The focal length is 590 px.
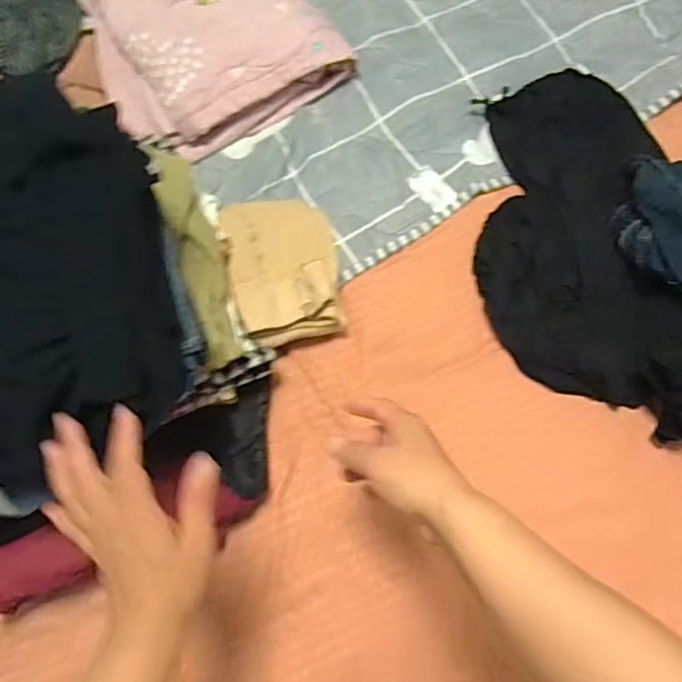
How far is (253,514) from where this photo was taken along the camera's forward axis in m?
0.740

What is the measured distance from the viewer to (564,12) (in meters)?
0.944

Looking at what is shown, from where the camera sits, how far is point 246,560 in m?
0.725

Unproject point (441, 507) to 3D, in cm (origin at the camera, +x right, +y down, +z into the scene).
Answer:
(6.6, 10.8, 39.0)

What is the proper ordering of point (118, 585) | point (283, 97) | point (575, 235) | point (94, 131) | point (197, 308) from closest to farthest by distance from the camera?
point (118, 585) < point (94, 131) < point (197, 308) < point (575, 235) < point (283, 97)

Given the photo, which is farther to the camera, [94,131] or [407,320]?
[407,320]

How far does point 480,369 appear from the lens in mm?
781

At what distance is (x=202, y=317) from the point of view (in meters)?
0.635

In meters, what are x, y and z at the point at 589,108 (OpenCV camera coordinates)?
(0.373, -0.348, 0.836)

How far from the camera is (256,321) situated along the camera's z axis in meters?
0.702

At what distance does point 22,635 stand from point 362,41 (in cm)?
95.5

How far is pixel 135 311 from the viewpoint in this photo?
48.0 cm

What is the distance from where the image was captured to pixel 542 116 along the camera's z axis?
0.842 metres

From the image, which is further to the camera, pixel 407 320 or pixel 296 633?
pixel 407 320

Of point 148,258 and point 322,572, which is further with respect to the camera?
point 322,572

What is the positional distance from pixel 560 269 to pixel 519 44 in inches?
17.01

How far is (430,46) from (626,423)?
26.32 inches

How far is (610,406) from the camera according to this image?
2.420 ft

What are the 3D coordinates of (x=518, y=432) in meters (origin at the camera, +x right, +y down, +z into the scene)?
(0.230, 0.117, 0.756)

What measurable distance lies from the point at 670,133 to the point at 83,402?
2.885 feet

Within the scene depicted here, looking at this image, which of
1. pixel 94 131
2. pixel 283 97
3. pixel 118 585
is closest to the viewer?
pixel 118 585

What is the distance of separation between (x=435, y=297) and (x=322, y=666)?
462 mm

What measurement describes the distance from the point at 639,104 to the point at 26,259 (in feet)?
2.832
